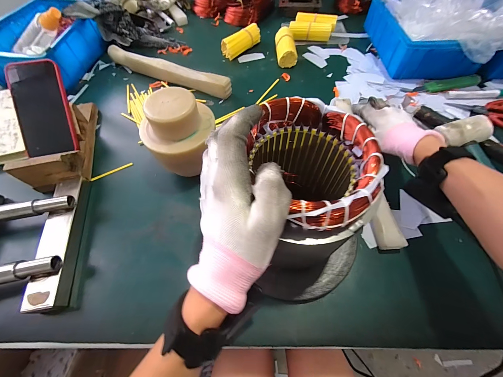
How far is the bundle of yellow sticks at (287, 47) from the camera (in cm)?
55.0
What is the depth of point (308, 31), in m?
0.567
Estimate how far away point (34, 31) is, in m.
0.408
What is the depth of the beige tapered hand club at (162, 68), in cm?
51.3
